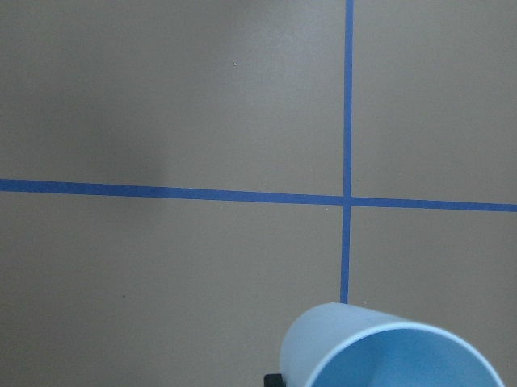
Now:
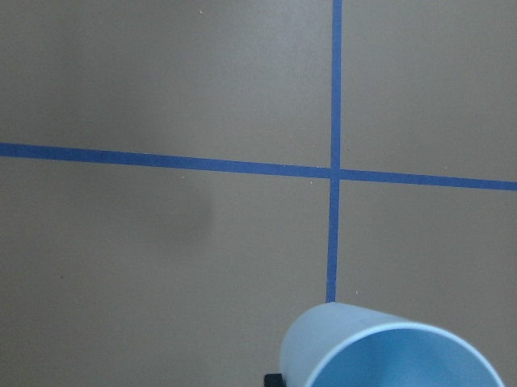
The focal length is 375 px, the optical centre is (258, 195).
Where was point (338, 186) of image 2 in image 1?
[350, 211]
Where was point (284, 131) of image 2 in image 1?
[304, 166]
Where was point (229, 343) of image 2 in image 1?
[260, 349]
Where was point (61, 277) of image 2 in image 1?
[122, 296]
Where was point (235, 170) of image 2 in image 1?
[264, 200]
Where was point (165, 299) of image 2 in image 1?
[207, 312]
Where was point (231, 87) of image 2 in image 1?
[260, 129]
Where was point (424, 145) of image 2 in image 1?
[421, 173]
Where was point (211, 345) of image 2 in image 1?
[245, 351]
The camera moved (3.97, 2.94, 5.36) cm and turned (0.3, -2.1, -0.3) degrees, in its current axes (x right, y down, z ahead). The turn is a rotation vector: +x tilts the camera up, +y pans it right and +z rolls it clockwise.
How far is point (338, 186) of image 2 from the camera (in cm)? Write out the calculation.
Match in image 1: (350, 211)
Lens distortion: small
Corrected for the turn = (350, 211) rotated by (-0.3, 2.1, 0.3) degrees = (365, 214)
Shift in y = 214 − 186 = 28 px
Pixels from centre = 214 − 195 = 19 px
Depth = (focal length × move down − pixels from centre × move ahead) / shift = (375 × 2.94 − 19 × 5.36) / 28 = (1102.5 − 101.84) / 28 = 1000.66 / 28 = 35.7 cm
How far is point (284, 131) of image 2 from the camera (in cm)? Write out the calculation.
Match in image 1: (304, 166)
Lens distortion: small
Corrected for the turn = (304, 166) rotated by (-0.3, 2.1, 0.3) degrees = (318, 168)
Shift in y = 168 − 131 = 37 px
Pixels from centre = 168 − 195 = -27 px
Depth = (focal length × move down − pixels from centre × move ahead) / shift = (375 × 2.94 − (-27) × 5.36) / 37 = (1102.5 − (-144.72)) / 37 = 1247.22 / 37 = 33.7 cm
